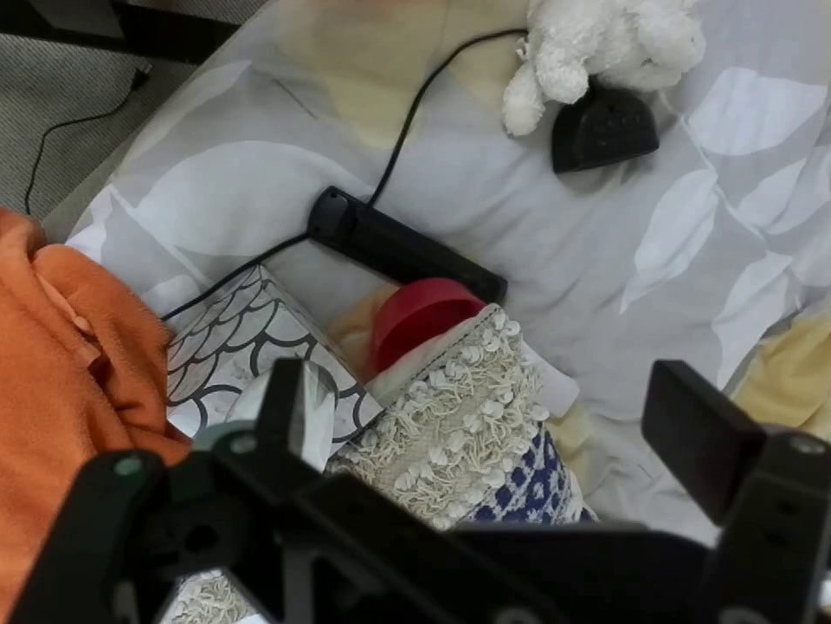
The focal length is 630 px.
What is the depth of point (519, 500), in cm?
54.3
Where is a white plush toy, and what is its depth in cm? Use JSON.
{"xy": [601, 42], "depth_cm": 53.9}
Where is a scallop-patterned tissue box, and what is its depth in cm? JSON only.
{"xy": [245, 339], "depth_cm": 43.4}
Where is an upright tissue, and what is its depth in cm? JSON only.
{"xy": [320, 416], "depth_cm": 42.1}
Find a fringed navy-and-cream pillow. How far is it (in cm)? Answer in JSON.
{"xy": [460, 425], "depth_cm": 50.4}
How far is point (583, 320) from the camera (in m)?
0.657
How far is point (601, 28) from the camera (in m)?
0.529
